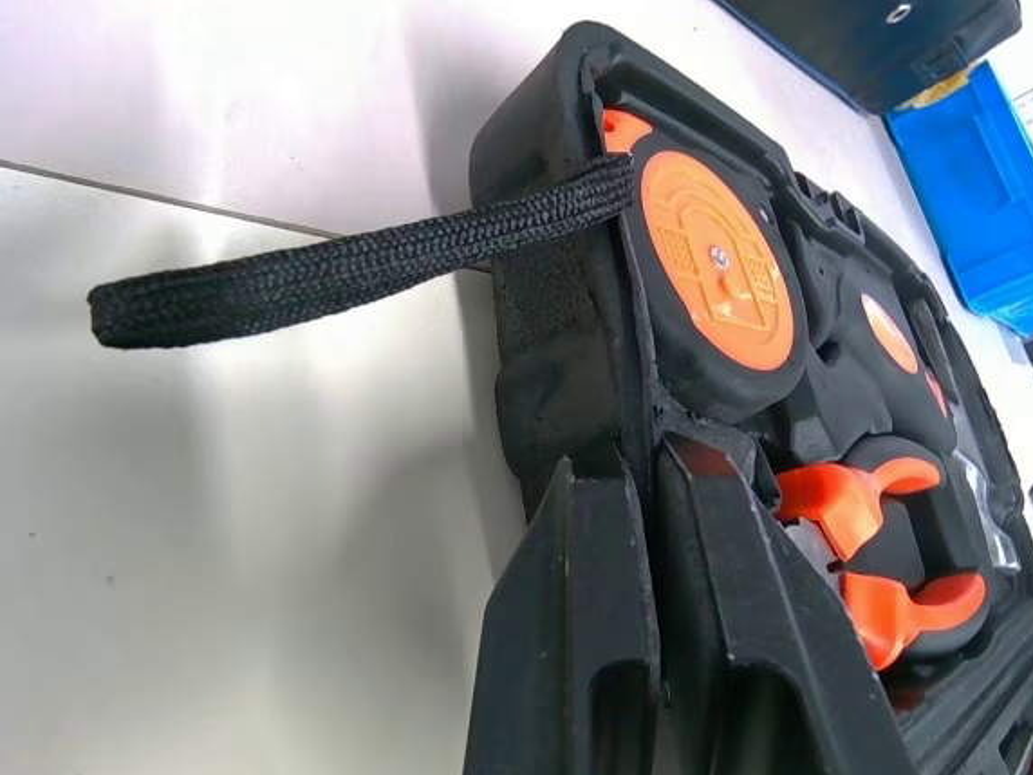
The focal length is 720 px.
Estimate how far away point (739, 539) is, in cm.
7.1
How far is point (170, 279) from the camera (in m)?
0.07
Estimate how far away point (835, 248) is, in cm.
20.3
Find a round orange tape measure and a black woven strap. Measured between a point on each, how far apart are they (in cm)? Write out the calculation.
Round orange tape measure: at (719, 264), depth ≈ 13.2 cm
Black woven strap: at (291, 286), depth ≈ 7.2 cm
Gap in the image plane ≈ 5.7 cm
Depth gap = 13.2 - 7.2 = 6.0 cm
Total distance = sqrt(gap in the image plane^2 + depth gap^2) = sqrt(5.7^2 + 6.0^2) = 8.3 cm
